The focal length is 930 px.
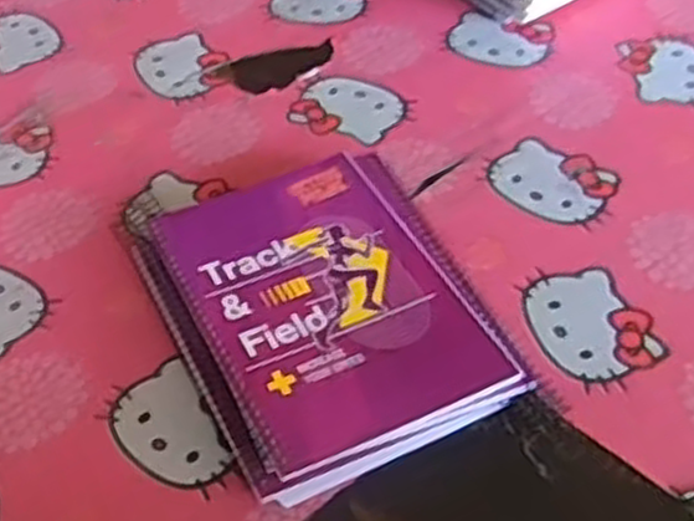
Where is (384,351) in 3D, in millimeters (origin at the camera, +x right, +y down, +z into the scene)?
(20, 51, 535)

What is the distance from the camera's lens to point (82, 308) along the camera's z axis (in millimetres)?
580

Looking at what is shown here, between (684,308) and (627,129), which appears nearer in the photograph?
(684,308)

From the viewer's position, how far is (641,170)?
0.703 meters

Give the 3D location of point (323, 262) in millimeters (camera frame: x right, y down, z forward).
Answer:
(-15, 1, 576)

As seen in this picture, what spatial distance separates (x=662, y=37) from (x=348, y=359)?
46.0cm

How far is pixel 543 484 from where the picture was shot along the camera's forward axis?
0.534m

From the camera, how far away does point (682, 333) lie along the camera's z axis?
1.999 ft

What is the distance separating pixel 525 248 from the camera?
0.639m

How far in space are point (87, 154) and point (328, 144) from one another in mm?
179

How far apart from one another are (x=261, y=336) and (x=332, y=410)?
6.0 cm

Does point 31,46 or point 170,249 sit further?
point 31,46

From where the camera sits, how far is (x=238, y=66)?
0.753 metres

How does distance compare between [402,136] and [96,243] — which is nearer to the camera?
[96,243]

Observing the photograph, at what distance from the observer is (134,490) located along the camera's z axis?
1.661ft

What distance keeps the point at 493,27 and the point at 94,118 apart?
34.5cm

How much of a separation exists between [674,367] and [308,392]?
0.229 meters

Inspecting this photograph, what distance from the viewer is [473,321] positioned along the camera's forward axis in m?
0.558

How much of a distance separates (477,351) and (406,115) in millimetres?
245

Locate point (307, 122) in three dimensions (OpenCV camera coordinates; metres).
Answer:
(-0.031, -0.106, 0.717)

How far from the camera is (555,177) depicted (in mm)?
693

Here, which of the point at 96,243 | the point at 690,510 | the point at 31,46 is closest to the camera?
the point at 690,510

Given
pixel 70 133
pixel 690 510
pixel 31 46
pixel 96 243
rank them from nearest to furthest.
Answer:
pixel 690 510 → pixel 96 243 → pixel 70 133 → pixel 31 46
